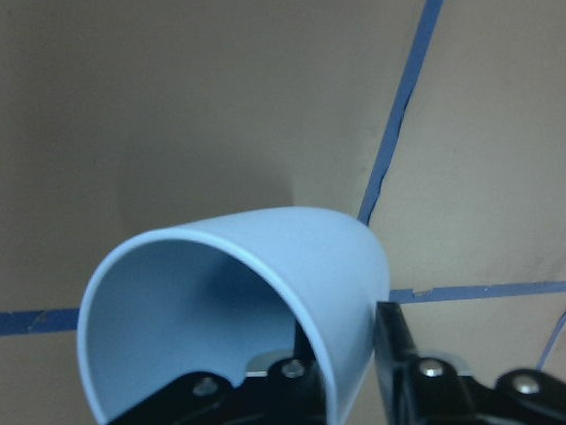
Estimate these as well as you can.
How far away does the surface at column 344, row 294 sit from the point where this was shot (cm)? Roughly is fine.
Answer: 14
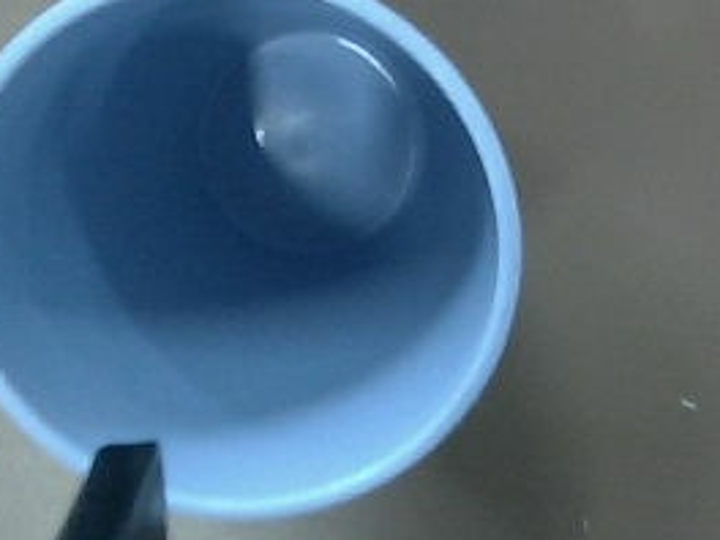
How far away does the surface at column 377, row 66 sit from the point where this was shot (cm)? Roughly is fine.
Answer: 26
